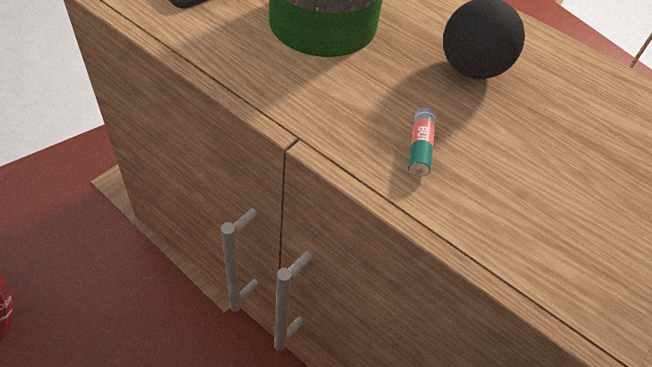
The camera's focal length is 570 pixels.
the battery at (422, 142) range from camera: 0.373 m
the ball at (483, 38) range from camera: 0.392 m
the spot at (334, 360) range from camera: 0.562 m
the spot at (241, 308) range from camera: 0.668 m
